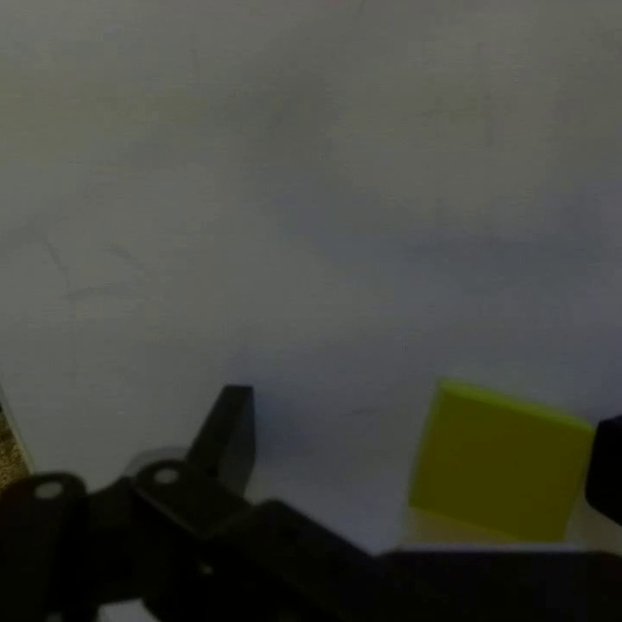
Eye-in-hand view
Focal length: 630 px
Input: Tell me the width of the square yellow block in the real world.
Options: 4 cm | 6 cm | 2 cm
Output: 4 cm
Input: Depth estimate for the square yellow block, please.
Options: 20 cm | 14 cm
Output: 14 cm
